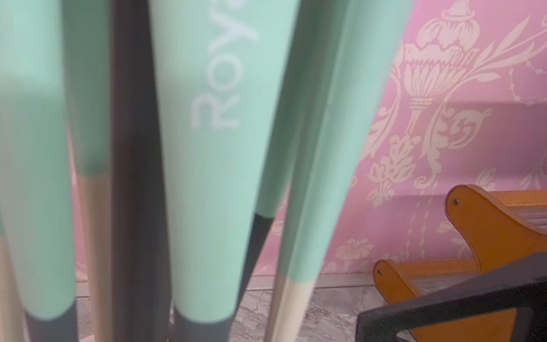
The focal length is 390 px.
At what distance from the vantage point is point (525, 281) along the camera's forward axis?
0.175 meters

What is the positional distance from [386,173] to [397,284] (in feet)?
0.424

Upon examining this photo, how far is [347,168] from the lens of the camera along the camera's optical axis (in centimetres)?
8.2

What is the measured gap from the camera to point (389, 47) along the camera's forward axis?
0.071m

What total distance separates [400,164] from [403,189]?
38 millimetres

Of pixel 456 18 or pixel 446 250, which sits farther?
pixel 446 250

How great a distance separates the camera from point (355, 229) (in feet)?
1.811

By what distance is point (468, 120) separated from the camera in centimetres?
51.6

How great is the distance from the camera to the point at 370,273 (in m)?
0.579

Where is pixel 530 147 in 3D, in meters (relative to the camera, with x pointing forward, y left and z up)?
(0.573, -0.288, 0.024)

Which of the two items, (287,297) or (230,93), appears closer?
(230,93)

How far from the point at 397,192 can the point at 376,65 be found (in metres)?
0.487

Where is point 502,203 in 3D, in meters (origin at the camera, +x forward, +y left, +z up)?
(0.430, -0.196, -0.030)

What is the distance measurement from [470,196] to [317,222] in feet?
1.304

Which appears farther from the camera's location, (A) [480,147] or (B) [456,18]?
(A) [480,147]

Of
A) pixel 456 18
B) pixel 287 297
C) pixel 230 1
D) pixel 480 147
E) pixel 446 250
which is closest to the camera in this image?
pixel 230 1

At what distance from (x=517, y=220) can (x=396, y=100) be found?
0.483 feet

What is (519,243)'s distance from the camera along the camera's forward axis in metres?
0.407

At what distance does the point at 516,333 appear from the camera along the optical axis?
7.23 inches

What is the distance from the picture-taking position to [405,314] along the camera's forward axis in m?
0.176

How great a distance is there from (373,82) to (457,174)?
1.712 feet

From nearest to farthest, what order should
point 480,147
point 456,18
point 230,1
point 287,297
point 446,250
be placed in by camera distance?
point 230,1 < point 287,297 < point 456,18 < point 480,147 < point 446,250

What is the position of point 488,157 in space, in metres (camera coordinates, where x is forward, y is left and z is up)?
(0.558, -0.240, 0.014)
